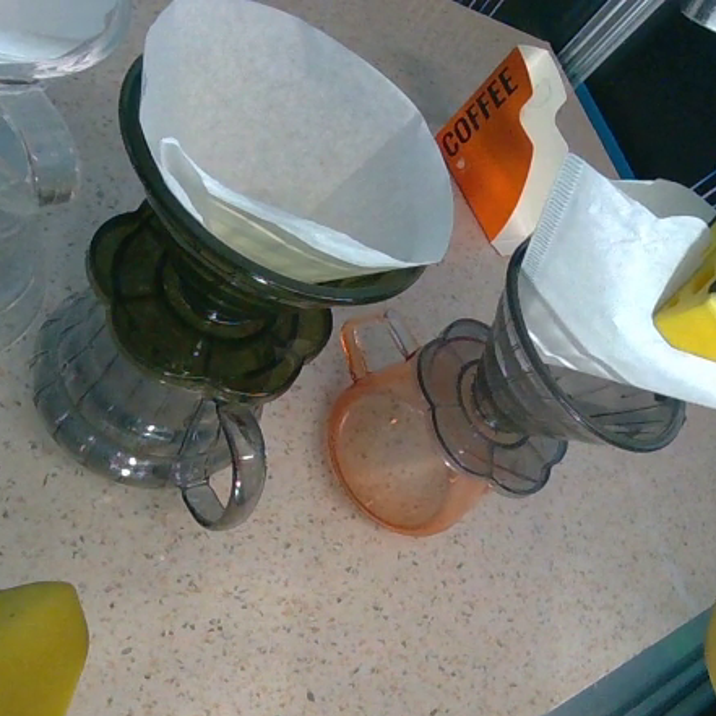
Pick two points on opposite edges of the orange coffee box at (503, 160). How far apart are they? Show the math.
Real size ≈ 11.7 cm
Opposite edges: (467, 201), (565, 92)
Apparent size = √((565 − 467)² + (201 − 92)²) = 147 px
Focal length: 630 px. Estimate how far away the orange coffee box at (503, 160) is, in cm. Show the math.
Depth = focal length × real size ÷ apparent size = 630 × 11.7 ÷ 147 = 50.1 cm
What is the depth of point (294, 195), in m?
0.238
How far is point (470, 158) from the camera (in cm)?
55.3
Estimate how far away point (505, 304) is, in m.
0.253
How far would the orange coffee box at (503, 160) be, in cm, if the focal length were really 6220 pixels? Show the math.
Depth = focal length × real size ÷ apparent size = 6220 × 11.7 ÷ 147 = 495.1 cm
